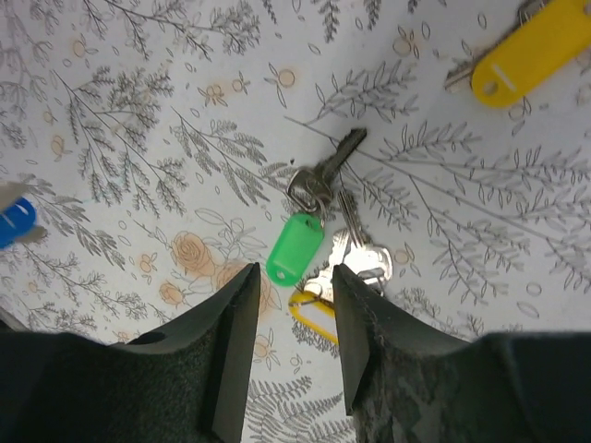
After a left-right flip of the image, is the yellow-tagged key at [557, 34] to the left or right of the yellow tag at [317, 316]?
left
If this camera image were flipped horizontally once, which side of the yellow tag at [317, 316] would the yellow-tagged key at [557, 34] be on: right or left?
left
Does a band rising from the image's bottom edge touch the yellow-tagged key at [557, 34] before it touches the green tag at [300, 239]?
no
